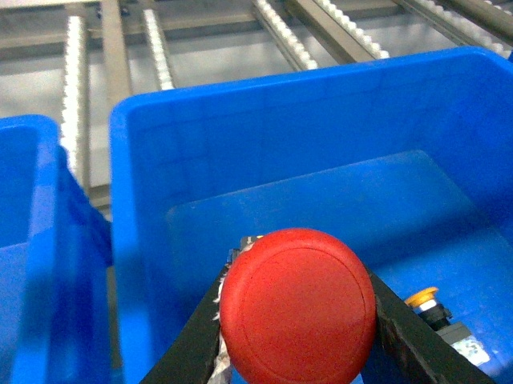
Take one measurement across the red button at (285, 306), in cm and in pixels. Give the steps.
Actual span ≈ 3.8 cm
Edge pixels: (220, 306), (374, 306)
Span in the image = 374 − 220 = 154 px
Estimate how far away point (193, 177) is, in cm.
37.1
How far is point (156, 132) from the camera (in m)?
0.305
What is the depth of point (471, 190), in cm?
43.3
